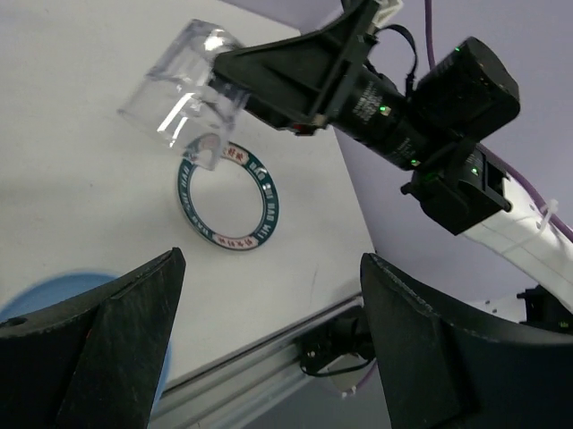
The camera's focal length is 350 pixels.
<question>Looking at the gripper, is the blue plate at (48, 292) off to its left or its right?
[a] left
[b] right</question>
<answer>a</answer>
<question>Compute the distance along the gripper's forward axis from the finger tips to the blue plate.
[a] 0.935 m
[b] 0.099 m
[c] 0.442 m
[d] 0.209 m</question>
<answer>b</answer>
